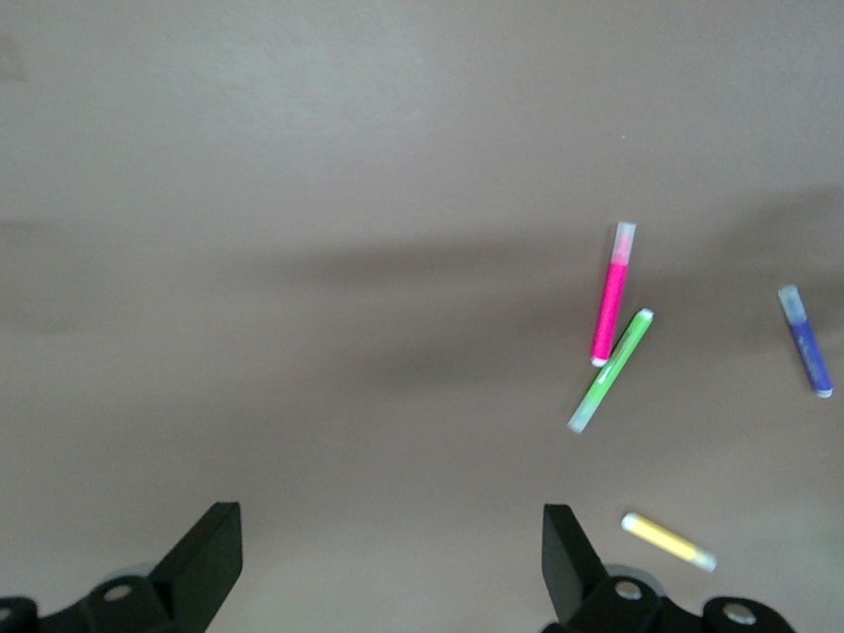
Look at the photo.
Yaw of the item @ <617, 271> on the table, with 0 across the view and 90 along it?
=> 83°
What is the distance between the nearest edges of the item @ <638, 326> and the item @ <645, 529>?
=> 125 millimetres
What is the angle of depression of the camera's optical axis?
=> 72°
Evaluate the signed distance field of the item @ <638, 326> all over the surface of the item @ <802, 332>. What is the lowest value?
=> 133 millimetres
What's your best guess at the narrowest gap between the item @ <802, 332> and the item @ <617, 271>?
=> 163 millimetres
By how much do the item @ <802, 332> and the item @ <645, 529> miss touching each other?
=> 206 millimetres
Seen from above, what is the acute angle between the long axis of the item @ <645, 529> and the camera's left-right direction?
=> 33°
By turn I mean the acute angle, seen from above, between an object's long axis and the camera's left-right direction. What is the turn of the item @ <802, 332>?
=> 60°
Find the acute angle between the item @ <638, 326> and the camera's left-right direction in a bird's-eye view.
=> 66°
